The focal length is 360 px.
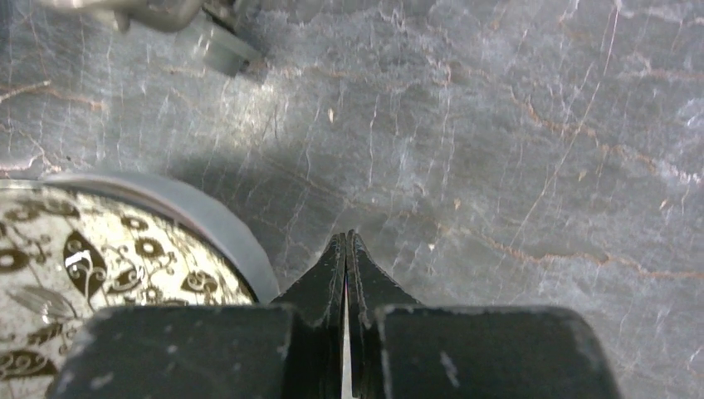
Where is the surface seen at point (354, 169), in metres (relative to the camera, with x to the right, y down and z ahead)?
(0.002, -0.015, 0.172)

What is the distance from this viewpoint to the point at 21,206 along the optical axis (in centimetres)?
11.2

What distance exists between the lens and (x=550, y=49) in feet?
0.51

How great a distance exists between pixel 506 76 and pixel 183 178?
161 mm

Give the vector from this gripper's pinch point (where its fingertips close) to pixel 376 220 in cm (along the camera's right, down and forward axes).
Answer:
(1.4, -0.7, 2.6)

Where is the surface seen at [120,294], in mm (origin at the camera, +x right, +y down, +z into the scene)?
(-86, 35, 133)

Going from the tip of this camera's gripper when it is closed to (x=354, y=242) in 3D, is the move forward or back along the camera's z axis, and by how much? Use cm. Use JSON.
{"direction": "back", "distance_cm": 1.9}

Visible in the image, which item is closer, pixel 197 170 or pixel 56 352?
pixel 56 352

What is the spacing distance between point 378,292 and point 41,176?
19.8cm

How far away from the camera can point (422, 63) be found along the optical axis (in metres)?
0.16

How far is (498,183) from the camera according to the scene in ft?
0.55

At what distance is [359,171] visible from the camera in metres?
0.17

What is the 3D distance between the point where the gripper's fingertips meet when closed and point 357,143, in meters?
0.05

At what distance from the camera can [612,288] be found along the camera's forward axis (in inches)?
6.82

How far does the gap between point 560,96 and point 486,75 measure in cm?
3.4

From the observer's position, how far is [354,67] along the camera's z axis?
16.2 centimetres

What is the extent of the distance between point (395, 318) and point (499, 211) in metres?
0.15

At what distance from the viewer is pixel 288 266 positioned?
18.5 centimetres

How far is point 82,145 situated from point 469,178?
19.3 centimetres

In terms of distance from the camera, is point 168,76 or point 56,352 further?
point 168,76

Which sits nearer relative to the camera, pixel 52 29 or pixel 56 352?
pixel 56 352

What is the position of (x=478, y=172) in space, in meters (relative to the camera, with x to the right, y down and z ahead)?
(0.060, -0.013, 0.167)

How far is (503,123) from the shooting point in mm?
162

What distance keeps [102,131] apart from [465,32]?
180mm

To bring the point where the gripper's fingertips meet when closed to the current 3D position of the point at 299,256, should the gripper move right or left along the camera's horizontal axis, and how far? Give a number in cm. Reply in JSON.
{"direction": "left", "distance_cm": 2.4}
